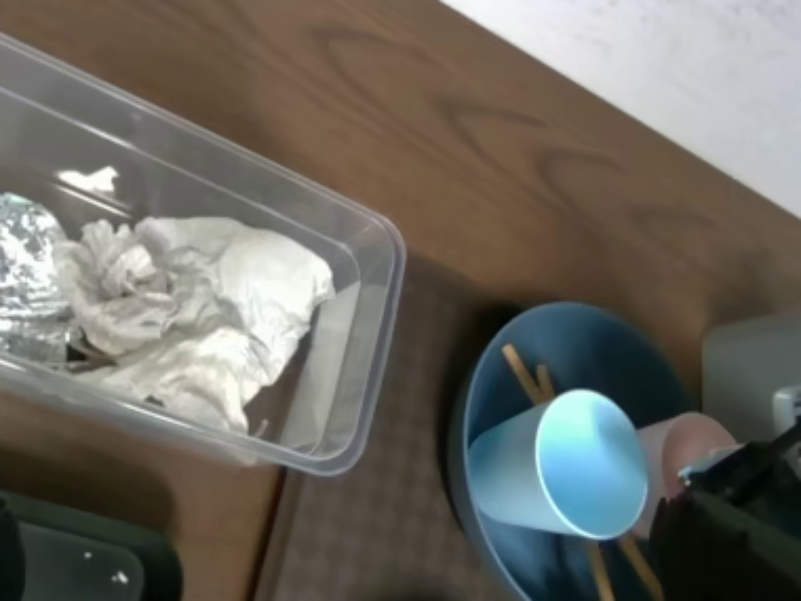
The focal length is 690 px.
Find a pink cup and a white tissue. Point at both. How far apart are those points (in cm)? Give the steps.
Pink cup: pixel (688, 437), depth ≈ 39.3 cm
White tissue: pixel (194, 292), depth ≈ 35.6 cm
Difference across the image ≈ 28.9 cm
Depth difference = 39.3 - 35.6 = 3.7 cm
Distance = √(difference across the image² + depth difference²) = √(28.9² + 3.7²) = 29.1 cm
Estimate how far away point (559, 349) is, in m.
0.465
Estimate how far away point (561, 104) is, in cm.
58.8
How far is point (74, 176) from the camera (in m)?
0.369
